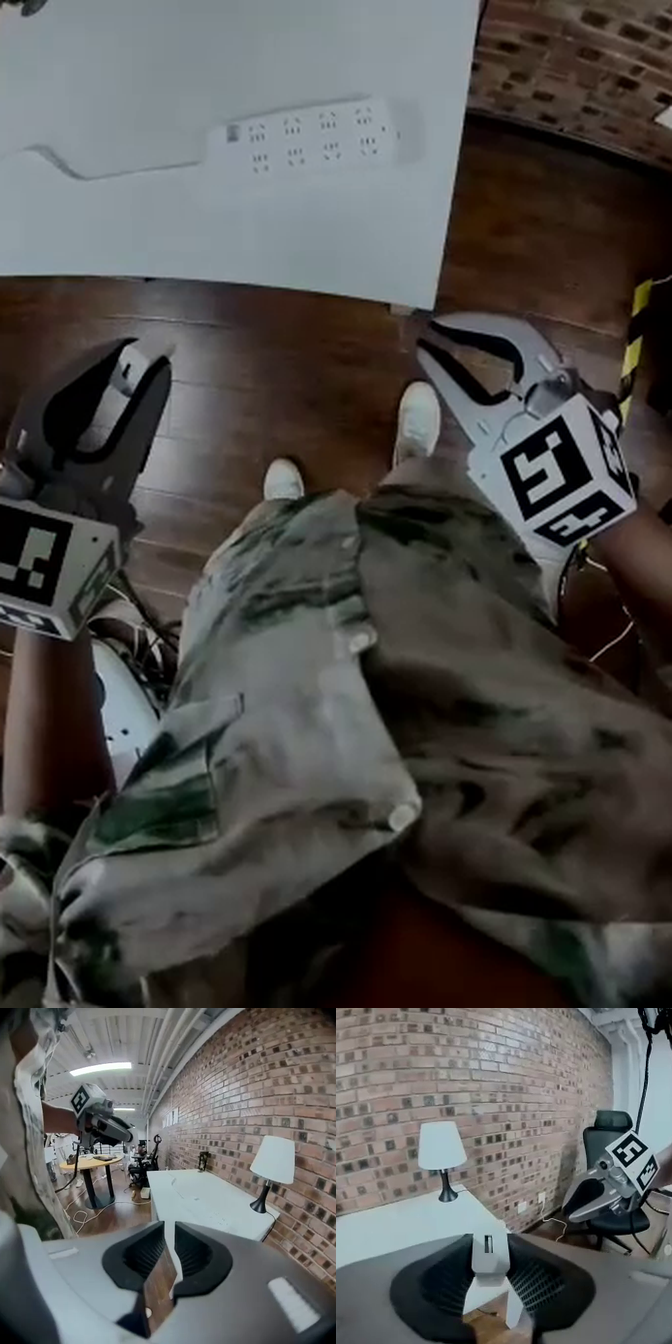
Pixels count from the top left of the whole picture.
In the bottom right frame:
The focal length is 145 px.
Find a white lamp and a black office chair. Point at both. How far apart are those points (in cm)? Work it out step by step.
White lamp: pixel (441, 1152), depth ≈ 53.3 cm
Black office chair: pixel (595, 1142), depth ≈ 101.5 cm
Offset across the image ≈ 106.1 cm
Depth offset = 101.5 - 53.3 = 48.2 cm
Total distance = sqrt(offset across the image^2 + depth offset^2) = sqrt(106.1^2 + 48.2^2) = 116.5 cm
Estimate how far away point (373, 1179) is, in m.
0.563
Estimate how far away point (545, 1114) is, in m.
1.021
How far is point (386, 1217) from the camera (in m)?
0.529
